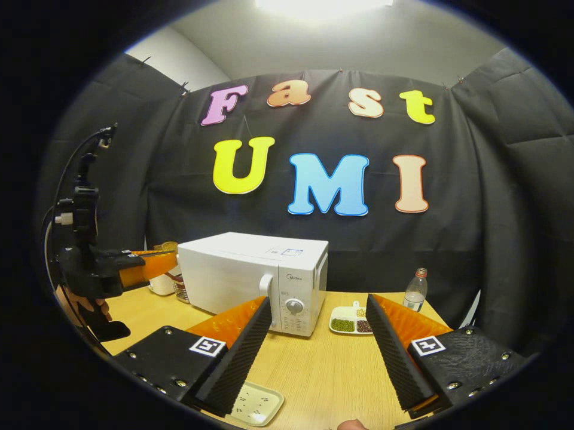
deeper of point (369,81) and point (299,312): point (369,81)
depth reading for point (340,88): 82cm
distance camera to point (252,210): 88cm
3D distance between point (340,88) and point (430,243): 103cm
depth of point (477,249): 54cm
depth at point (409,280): 67cm
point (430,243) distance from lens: 64cm
